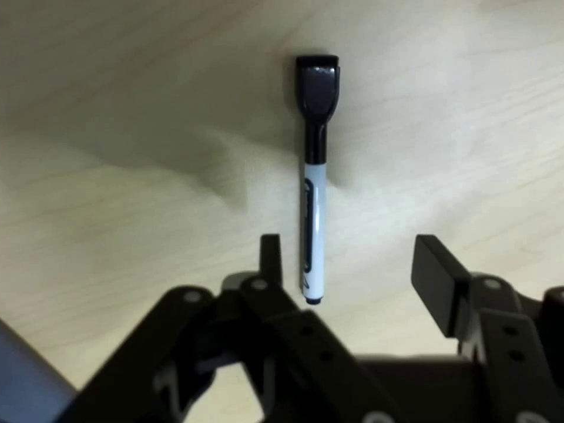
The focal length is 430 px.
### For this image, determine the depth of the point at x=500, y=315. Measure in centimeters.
10.3

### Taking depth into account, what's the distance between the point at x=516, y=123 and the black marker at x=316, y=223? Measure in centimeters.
10.9

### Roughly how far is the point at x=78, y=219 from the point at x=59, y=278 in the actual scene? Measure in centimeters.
3.4

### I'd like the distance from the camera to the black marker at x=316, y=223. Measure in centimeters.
20.7

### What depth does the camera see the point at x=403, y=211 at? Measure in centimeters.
22.3

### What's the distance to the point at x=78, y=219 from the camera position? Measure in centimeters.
20.2

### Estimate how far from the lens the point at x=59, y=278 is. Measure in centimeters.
21.1

